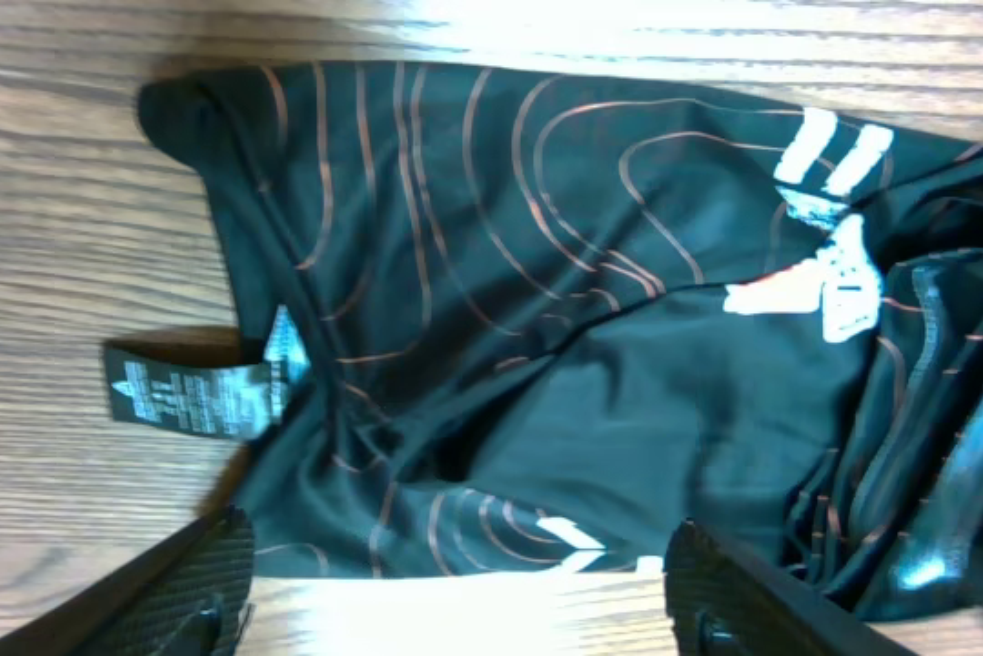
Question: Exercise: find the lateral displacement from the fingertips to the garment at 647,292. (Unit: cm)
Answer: 5.5 centimetres to the right.

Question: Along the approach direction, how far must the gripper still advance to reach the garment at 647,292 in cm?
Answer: 9.3 centimetres.

